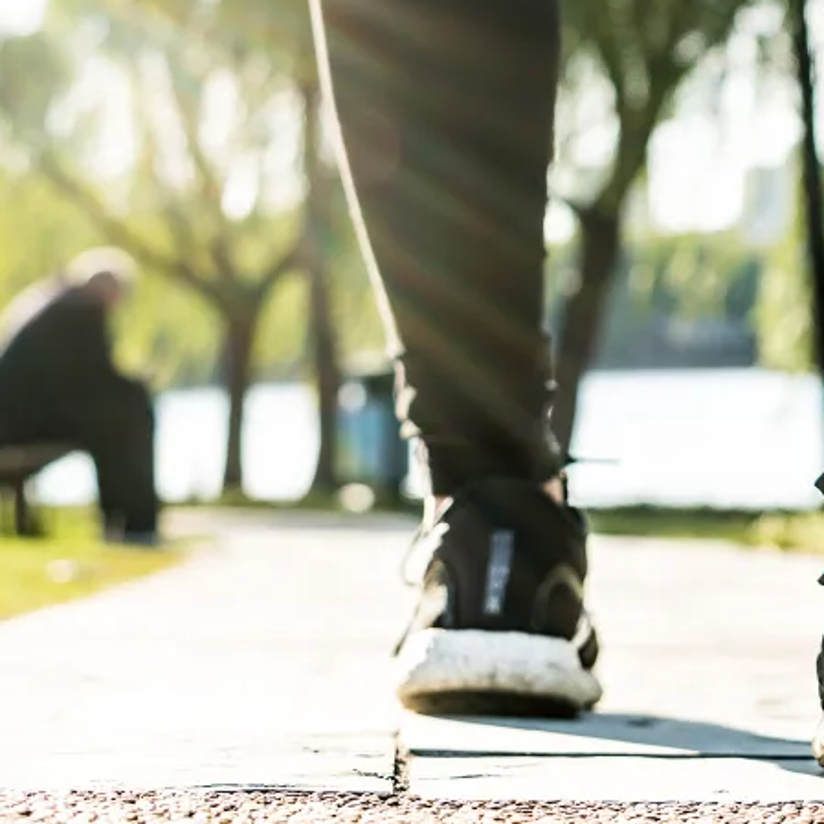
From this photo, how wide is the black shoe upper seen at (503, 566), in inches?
3.1 in
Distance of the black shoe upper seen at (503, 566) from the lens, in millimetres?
1167 mm
